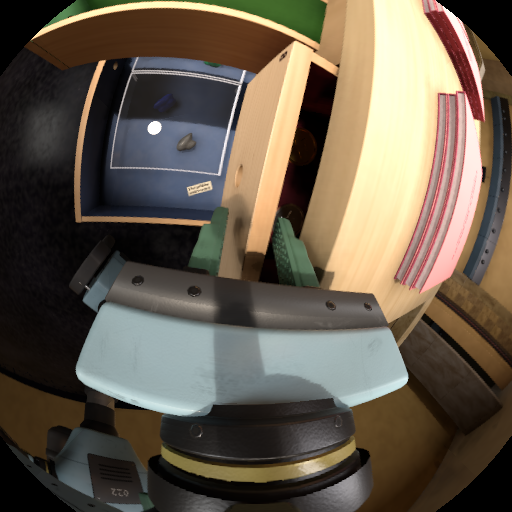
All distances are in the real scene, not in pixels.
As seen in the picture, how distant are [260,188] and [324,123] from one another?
0.181 metres

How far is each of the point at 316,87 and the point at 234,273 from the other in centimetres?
18.9

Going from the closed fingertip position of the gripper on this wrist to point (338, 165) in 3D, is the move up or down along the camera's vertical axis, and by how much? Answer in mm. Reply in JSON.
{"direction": "up", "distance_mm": 30}

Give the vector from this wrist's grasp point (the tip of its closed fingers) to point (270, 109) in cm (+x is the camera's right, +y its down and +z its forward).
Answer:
(1.4, -7.4, -4.8)

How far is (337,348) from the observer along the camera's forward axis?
52 mm

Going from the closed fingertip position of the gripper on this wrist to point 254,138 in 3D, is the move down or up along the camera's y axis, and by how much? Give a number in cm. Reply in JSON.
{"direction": "up", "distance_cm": 6.4}

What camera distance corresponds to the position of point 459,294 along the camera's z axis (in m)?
2.335

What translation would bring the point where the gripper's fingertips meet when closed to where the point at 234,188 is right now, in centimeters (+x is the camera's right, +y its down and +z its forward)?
(-1.6, -3.6, 1.7)

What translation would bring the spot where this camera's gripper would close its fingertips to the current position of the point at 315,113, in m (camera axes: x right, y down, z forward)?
(0.079, -0.153, 0.031)

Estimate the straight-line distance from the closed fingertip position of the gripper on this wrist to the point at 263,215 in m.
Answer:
0.026

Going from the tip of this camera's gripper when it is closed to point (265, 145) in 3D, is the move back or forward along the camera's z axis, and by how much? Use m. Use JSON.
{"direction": "back", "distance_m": 0.042}

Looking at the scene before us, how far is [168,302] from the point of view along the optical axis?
0.173 ft

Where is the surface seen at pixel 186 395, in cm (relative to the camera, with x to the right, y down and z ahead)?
(-1.6, 3.2, 3.3)

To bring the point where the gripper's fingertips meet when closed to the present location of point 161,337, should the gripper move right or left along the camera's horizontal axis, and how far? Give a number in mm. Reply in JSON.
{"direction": "left", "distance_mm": 21}

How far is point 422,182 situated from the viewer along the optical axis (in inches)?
4.63

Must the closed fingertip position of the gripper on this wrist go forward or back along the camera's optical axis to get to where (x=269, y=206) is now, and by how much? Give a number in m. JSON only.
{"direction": "back", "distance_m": 0.026}

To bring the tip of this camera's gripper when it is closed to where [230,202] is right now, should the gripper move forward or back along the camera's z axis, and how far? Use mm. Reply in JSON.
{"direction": "forward", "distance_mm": 28}

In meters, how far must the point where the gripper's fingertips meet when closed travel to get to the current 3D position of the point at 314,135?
0.162

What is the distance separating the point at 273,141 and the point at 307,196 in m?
0.151

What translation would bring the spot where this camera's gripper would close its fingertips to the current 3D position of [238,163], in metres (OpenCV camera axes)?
(-0.012, -0.060, 0.011)
